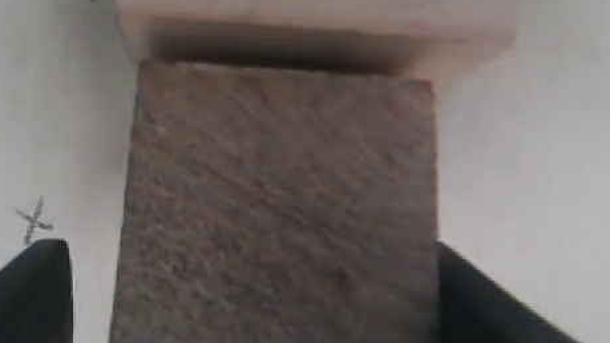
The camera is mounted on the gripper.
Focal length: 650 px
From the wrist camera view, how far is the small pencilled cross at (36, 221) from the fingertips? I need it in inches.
Straight-line range from the fingertips to the small pencilled cross at (36, 221): 2.1 inches.
